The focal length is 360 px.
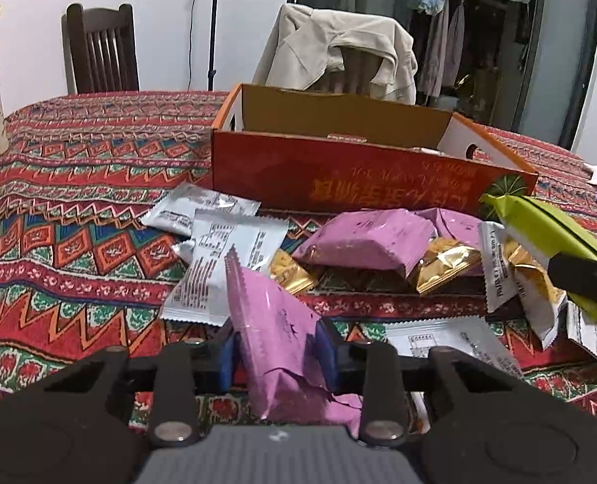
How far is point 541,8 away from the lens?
1657 millimetres

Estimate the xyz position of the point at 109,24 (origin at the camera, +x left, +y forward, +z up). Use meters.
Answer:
(0.561, 0.837, 0.658)

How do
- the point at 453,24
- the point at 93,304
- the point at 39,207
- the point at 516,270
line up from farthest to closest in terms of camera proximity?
the point at 453,24 > the point at 39,207 > the point at 516,270 > the point at 93,304

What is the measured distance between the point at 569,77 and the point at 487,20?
1.426 m

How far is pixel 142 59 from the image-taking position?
1.178m

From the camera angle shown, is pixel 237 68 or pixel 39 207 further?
pixel 237 68

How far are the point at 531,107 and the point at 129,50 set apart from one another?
257.8 cm

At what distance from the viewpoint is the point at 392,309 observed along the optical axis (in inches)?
9.29

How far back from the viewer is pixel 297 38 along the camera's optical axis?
1105 mm

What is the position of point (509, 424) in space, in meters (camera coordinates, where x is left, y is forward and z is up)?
(-0.041, 0.055, -0.035)

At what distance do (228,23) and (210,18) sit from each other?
3.96 inches

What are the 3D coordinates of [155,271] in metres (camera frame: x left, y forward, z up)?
(0.099, 0.238, -0.021)

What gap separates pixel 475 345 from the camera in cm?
19.3

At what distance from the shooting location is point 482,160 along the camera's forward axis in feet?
1.409

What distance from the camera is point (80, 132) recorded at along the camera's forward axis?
0.454 meters

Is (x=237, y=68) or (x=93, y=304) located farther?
(x=237, y=68)

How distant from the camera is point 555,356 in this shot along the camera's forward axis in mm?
205

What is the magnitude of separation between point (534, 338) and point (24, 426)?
287 mm

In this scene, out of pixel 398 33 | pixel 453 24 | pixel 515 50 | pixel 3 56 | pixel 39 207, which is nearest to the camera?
pixel 39 207

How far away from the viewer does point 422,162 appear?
30.1 centimetres

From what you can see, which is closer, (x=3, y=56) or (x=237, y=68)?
(x=3, y=56)

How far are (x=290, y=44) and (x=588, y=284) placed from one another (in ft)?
3.961

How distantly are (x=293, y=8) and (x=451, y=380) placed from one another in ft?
4.236
